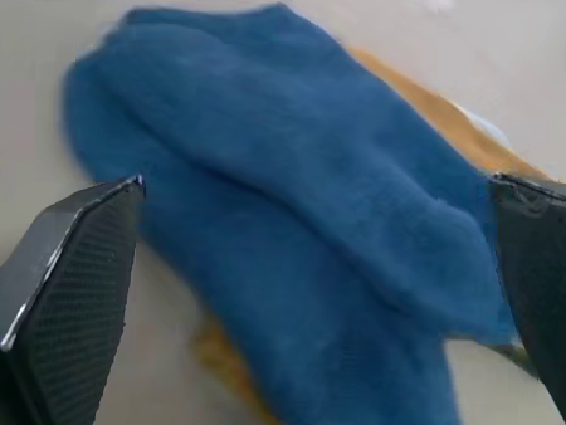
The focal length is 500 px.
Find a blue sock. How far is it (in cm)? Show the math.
Location: (289, 167)
Opposite edges: (155, 9), (453, 389)
Span in pixels = sqrt((453 - 155)**2 + (389 - 9)**2) = 483 px
Real span ~ 17.1 cm
Depth = focal length * real span / span in pixels = 500 * 17.1 / 483 = 17.7 cm
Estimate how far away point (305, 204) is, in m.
0.160
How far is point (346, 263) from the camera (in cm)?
16.0
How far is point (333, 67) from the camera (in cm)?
21.2
